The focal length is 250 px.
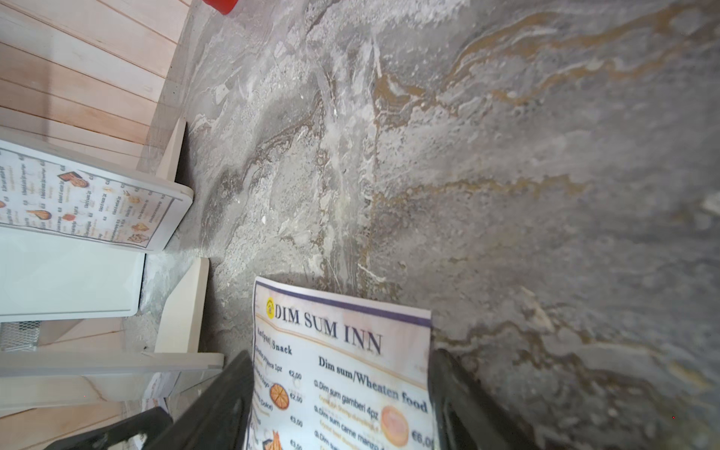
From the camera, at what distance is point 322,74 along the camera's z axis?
0.523 ft

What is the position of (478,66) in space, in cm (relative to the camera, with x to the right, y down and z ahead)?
(5.1, -5.6, 9.6)

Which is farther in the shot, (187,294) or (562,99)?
(187,294)

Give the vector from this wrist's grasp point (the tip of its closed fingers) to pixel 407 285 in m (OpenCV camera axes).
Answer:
(0.026, -0.025, 0.015)

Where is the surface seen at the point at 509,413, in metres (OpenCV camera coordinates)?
(0.054, 0.059, 0.082)

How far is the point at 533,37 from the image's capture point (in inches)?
3.35

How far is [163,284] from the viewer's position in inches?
15.10

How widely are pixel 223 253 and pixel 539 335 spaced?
24.3 cm

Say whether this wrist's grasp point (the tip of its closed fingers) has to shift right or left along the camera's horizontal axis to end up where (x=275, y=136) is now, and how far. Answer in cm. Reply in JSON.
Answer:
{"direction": "left", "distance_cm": 5.4}

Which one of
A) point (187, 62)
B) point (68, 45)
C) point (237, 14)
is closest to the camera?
point (237, 14)

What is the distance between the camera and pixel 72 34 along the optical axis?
408 millimetres

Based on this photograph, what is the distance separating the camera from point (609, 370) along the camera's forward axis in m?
0.068

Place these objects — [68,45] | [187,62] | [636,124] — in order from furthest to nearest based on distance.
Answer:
[68,45] → [187,62] → [636,124]

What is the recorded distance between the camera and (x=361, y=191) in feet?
0.432

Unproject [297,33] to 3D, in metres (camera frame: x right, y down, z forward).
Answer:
(-0.034, -0.126, 0.181)

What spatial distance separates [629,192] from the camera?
0.224ft

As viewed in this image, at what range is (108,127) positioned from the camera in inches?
21.07

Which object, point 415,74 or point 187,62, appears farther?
point 187,62

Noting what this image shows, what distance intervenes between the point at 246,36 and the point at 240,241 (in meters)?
0.181

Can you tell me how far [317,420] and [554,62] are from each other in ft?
0.592

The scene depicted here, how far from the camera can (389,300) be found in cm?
11.6

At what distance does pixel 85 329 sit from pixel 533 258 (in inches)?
36.71

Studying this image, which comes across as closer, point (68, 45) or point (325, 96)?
point (325, 96)

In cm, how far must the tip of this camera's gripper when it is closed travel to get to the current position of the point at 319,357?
5.2

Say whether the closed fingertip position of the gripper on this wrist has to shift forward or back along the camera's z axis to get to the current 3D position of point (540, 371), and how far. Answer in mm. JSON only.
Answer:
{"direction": "back", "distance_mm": 17}

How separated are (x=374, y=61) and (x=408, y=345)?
13.0 cm

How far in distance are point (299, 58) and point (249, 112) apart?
0.242ft
